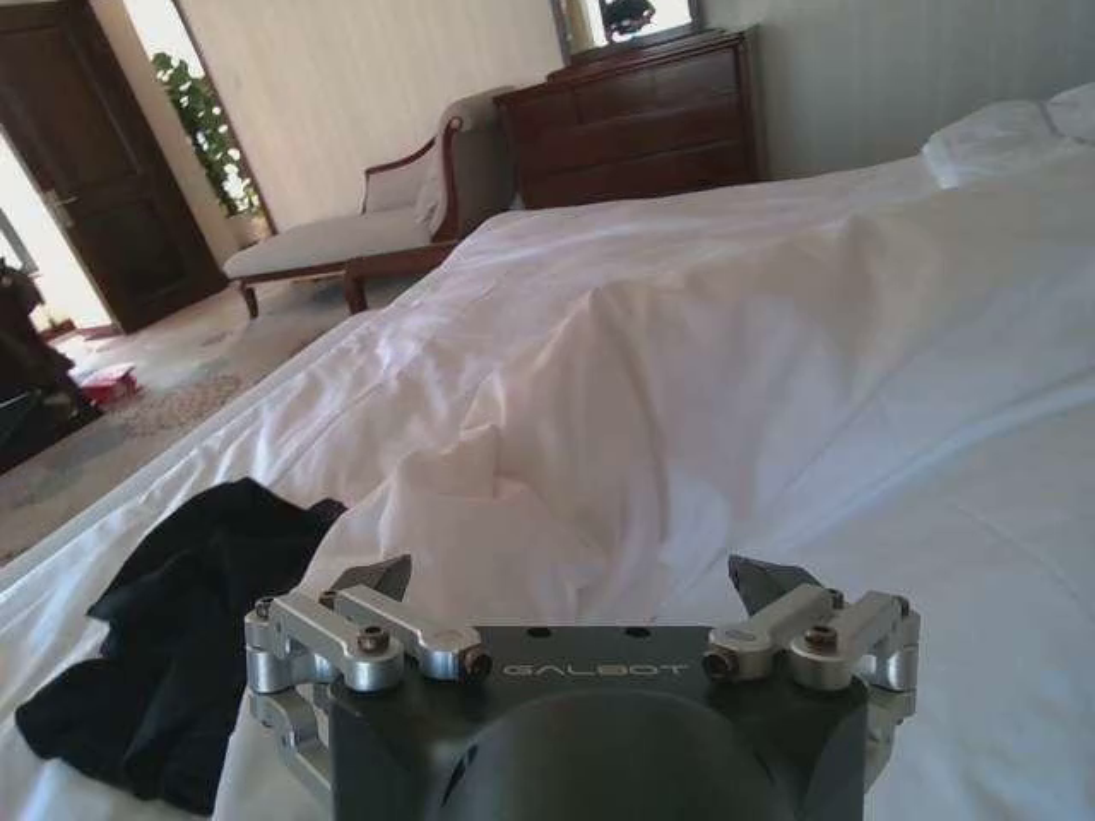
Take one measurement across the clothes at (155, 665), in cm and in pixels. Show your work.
True size ≈ 26.9 cm
Edge pixels: (105, 782), (235, 482)
Apparent size = √((235 − 105)² + (782 − 482)²) = 327 px
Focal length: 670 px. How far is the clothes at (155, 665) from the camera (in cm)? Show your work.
Depth = focal length × true size / apparent size = 670 × 26.9 / 327 = 55.1 cm
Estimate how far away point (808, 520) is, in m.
0.422
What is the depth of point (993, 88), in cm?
282.4
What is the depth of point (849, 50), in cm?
293.3
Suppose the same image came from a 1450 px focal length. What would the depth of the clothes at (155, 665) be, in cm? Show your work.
Depth = focal length × true size / apparent size = 1450 × 26.9 / 327 = 119.3 cm
